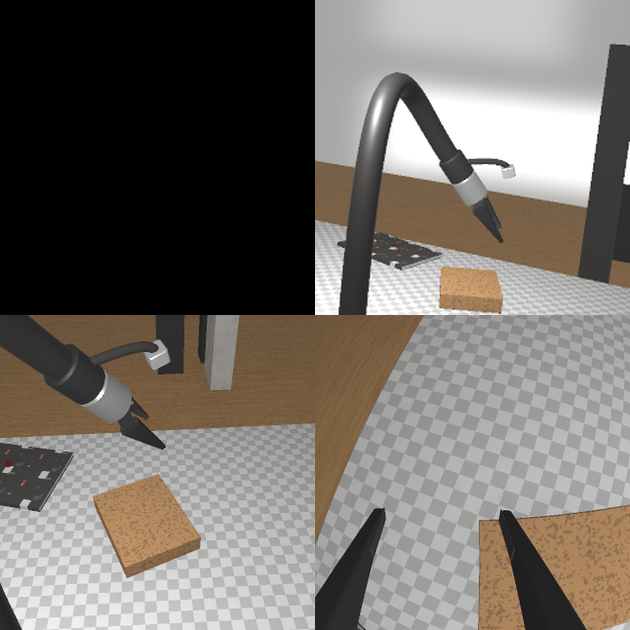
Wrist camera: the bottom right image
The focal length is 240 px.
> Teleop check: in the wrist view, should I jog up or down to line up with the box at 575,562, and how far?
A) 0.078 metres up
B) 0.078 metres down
B
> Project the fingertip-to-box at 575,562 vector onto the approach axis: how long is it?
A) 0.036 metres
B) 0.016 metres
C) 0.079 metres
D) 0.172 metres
B
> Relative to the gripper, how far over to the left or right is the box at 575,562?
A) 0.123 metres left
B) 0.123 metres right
B
